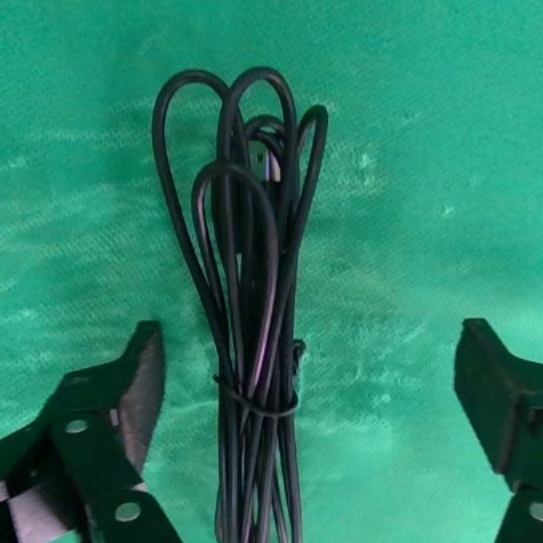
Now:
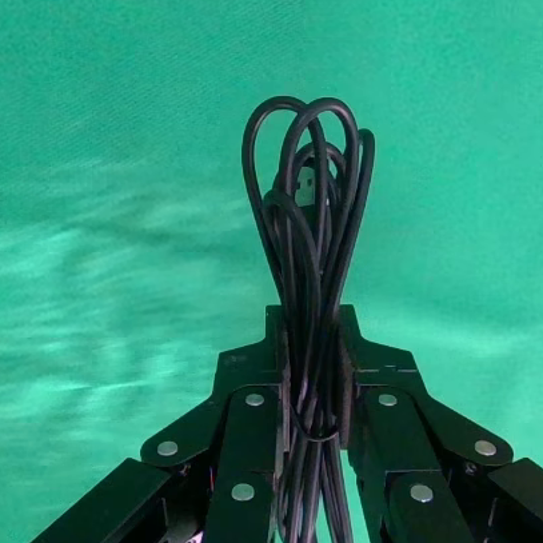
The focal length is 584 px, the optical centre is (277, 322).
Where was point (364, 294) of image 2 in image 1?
[531, 276]
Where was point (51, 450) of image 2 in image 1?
hidden
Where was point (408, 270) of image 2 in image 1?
out of view
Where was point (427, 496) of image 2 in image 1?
on the gripper
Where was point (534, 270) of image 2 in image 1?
out of view
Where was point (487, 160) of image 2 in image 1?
out of view
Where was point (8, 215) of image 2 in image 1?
[51, 164]
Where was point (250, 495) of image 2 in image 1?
on the gripper
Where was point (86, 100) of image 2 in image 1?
out of view
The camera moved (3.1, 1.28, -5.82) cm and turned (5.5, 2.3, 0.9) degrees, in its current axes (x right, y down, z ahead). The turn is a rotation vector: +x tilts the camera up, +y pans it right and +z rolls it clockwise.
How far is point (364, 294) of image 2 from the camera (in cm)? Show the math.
In image 1: (531, 276)
Lens distortion: small
Corrected for the turn = (531, 276) rotated by (-5.5, -2.3, -0.9) degrees = (503, 329)
Shift in x = 503 - 364 = 139 px
Pixels from centre = 503 - 277 = 226 px
Depth = (focal length * move right - pixels from centre * move ahead) / shift = (584 * 3.1 - 226 * (-5.82)) / 139 = (1810.4 - (-1315.32)) / 139 = 3125.72 / 139 = 22.5 cm
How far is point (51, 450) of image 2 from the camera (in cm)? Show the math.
In image 1: hidden, so can't triangulate
Depth by eye: about 21.1 cm
